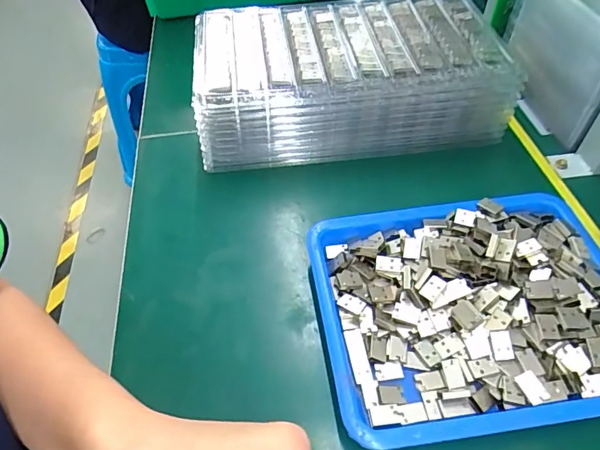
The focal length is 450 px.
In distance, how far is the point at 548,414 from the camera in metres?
0.274

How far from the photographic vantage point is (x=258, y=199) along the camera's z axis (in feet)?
1.422

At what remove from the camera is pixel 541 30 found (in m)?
0.495

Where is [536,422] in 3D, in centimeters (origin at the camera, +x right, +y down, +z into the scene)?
(13.9, 11.6, 27.3)

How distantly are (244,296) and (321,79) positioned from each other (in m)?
0.203

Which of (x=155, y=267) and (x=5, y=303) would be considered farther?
(x=155, y=267)

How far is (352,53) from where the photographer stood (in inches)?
17.23

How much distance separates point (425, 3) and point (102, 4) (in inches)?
34.96

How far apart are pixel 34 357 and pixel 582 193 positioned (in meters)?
0.474

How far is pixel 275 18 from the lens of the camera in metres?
0.484

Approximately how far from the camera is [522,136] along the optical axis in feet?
1.459

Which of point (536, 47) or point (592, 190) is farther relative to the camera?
point (536, 47)

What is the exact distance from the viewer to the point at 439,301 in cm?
32.5

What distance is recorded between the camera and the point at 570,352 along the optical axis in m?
0.292

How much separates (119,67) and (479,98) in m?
1.088

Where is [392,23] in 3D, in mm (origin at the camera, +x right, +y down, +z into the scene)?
(94, -206, 464)

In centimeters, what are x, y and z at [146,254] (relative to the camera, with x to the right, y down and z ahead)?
(-13.0, 2.5, 38.1)

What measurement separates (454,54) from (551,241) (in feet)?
0.623

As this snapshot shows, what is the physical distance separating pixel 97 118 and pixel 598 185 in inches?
68.78

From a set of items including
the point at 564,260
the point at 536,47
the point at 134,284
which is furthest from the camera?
the point at 536,47

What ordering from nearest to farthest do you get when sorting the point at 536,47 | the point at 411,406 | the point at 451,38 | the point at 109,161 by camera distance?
the point at 411,406
the point at 451,38
the point at 536,47
the point at 109,161

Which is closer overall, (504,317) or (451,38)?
(504,317)

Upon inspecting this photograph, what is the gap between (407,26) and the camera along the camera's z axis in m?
0.459
